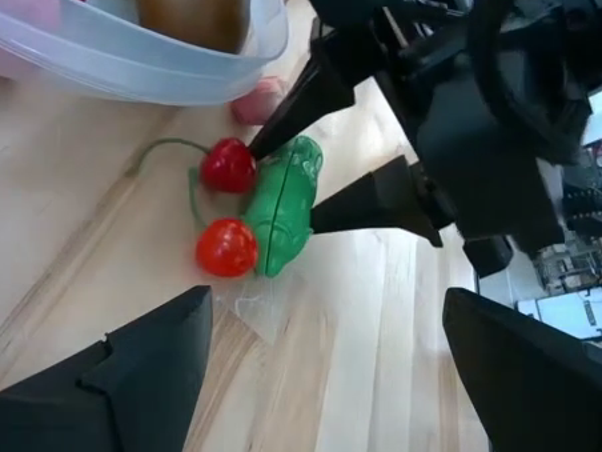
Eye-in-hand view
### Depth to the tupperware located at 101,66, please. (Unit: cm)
11.7cm

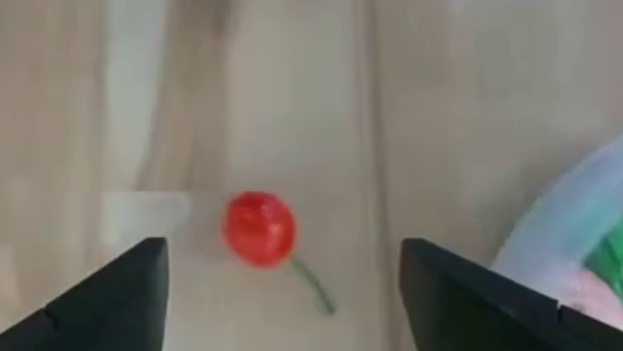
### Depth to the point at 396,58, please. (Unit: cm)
20.1cm

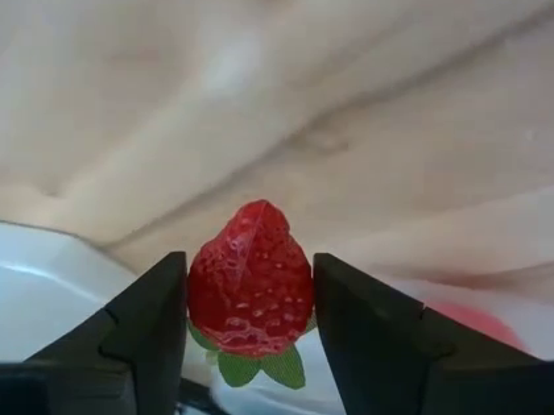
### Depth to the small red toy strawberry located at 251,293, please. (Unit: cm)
10.0cm

